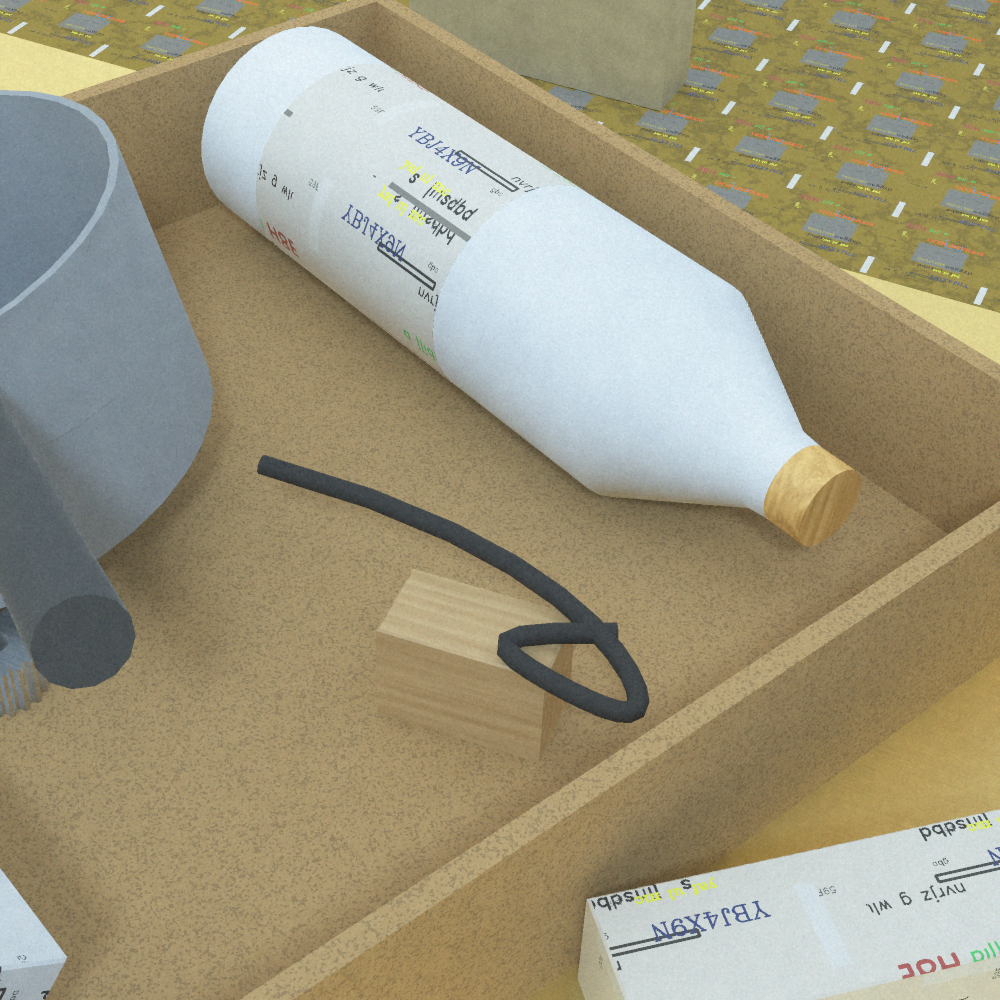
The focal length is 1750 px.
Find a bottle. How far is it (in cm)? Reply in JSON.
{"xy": [516, 285], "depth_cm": 61.5}
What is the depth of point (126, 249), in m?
0.548
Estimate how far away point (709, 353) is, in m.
0.588
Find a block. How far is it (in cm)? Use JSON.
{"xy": [464, 666], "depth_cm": 53.5}
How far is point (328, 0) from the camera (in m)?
2.973
